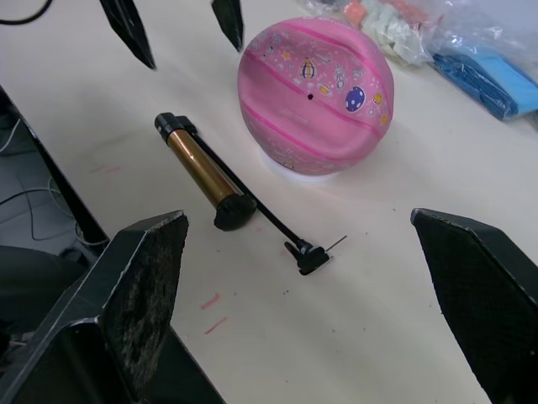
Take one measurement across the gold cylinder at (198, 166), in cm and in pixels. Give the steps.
Actual size ≈ 2.7 cm
Edges: (189, 173), (209, 158)
Size in pixels = √((209 − 189)² + (173 − 158)²) = 25 px
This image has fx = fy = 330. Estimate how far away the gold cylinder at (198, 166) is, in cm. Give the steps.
Distance = focal length × actual size ÷ size in pixels = 330 × 2.7 ÷ 25 = 35.6 cm
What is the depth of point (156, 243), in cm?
7.8
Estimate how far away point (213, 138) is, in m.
0.43
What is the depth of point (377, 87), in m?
0.32
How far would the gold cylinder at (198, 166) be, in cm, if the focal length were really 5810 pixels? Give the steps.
Distance = focal length × actual size ÷ size in pixels = 5810 × 2.7 ÷ 25 = 627.5 cm
